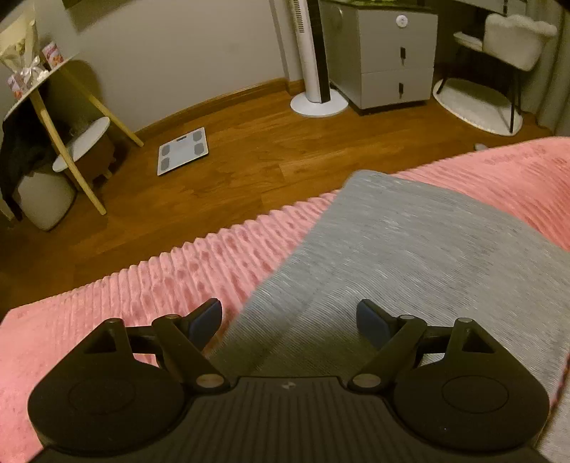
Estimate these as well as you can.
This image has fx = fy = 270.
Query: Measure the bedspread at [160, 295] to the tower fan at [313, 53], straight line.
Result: 1194 mm.
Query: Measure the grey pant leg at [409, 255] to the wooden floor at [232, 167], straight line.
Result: 998 mm.
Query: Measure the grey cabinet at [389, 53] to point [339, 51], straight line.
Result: 228 mm.
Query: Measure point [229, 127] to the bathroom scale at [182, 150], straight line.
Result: 257 mm.
